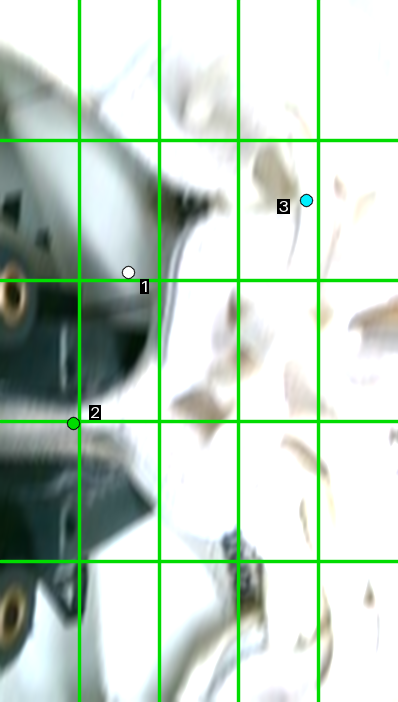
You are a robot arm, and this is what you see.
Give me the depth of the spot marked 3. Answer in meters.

0.089 m

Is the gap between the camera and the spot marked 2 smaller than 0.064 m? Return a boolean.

false

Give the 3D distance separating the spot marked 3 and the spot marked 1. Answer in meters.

0.026 m

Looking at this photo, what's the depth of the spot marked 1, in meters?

0.092 m

